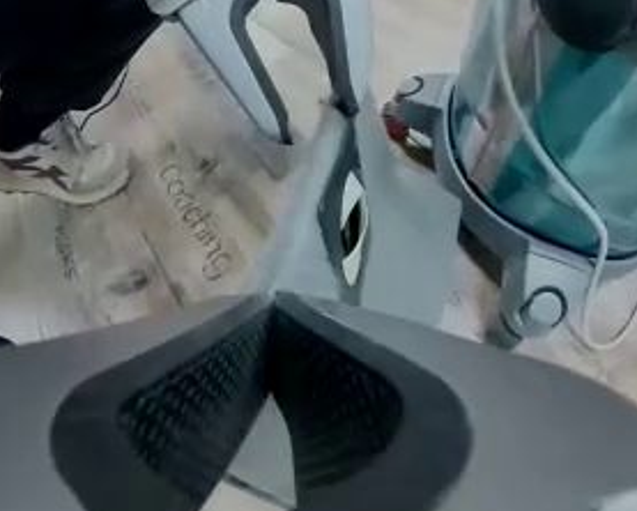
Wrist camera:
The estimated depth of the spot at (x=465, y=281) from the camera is 43cm.
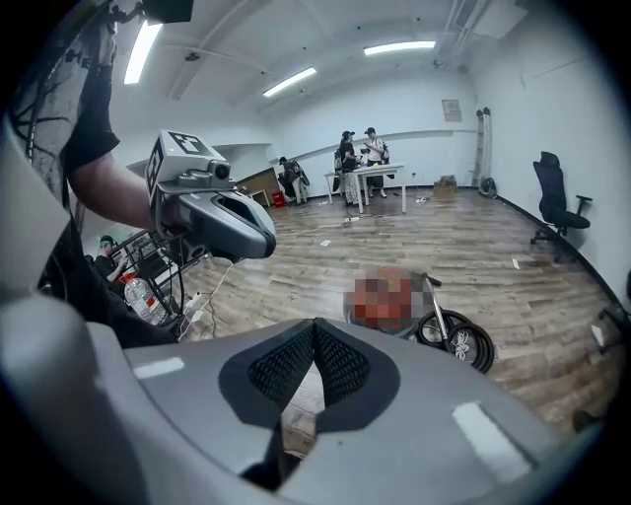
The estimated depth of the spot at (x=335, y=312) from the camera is 97cm.
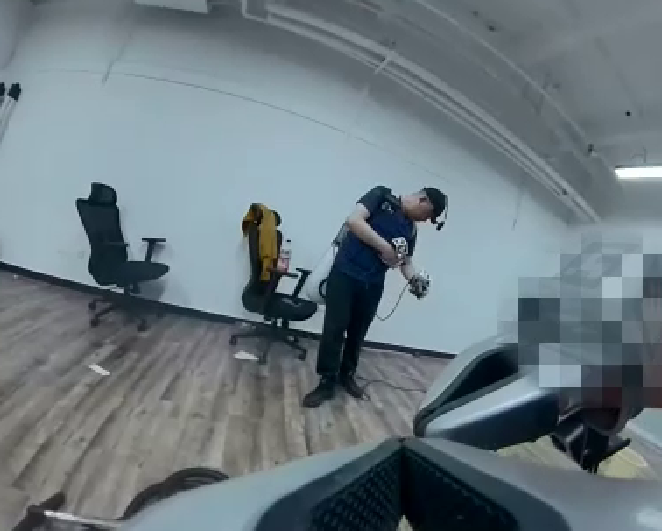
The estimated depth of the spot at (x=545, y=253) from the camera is 337cm.
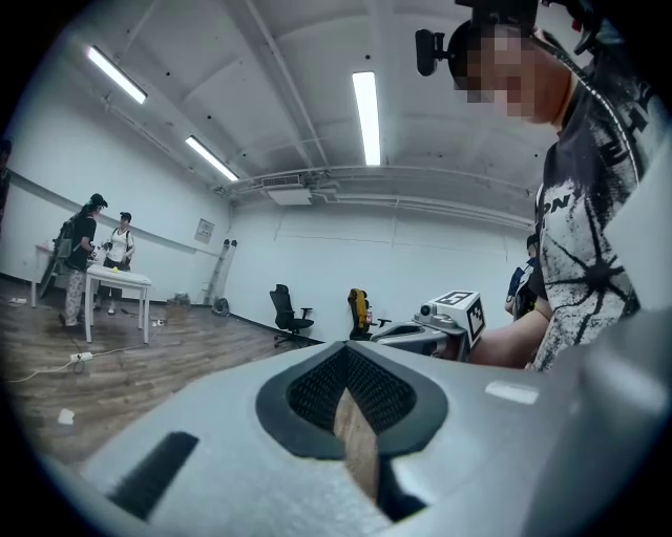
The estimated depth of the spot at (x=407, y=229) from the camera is 299cm.
